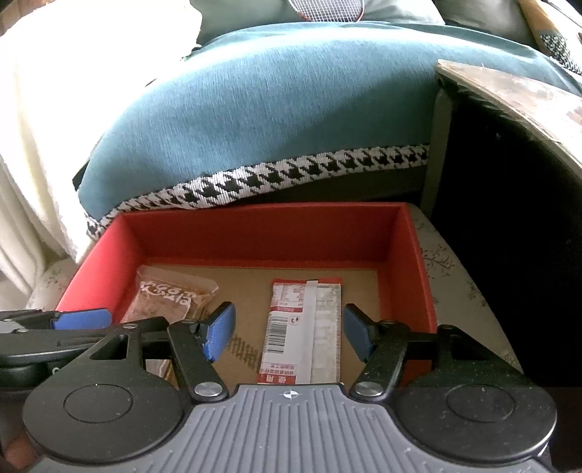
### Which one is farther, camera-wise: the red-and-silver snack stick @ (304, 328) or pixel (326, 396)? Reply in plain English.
When the red-and-silver snack stick @ (304, 328) and pixel (326, 396) are compared by camera distance, the farther is the red-and-silver snack stick @ (304, 328).

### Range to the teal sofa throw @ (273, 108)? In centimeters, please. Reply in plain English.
Relative to the camera, the teal sofa throw @ (273, 108) sits at a depth of 19.7 cm.

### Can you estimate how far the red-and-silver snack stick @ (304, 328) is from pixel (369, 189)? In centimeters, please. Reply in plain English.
The Euclidean distance from pixel (369, 189) to the red-and-silver snack stick @ (304, 328) measures 14.7 cm.

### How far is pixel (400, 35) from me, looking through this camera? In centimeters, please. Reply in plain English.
The depth of pixel (400, 35) is 23.8 cm.

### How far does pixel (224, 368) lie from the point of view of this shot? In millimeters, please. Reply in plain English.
Looking through the camera, pixel (224, 368) is about 192 mm away.

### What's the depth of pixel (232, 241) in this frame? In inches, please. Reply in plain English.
Measured from the camera, pixel (232, 241) is 9.7 in away.

